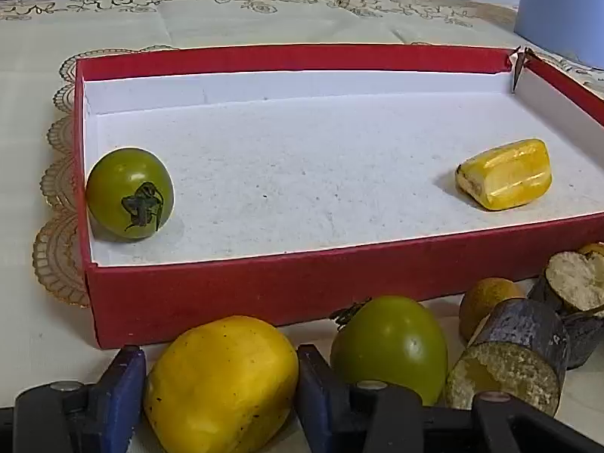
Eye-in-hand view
> True or false: from the camera, it is false that the rounded yellow fruit at (221, 414) is right of the yellow fruit chunk?
True
> Which way, left or right, is the wrong direction to pan the camera to centre the yellow fruit chunk?
Left
> If the photo were a map with north at the top, would the rounded yellow fruit at (221, 414) be south of the yellow fruit chunk?
Yes
> If each object's y is its pixel distance from the top edge of the image, which is nearer zero, the rounded yellow fruit at (221, 414) or the yellow fruit chunk?
The yellow fruit chunk
> Should the camera swing right or left to carry the small green tomato at (128, 205) away from the centre of the view?
Right
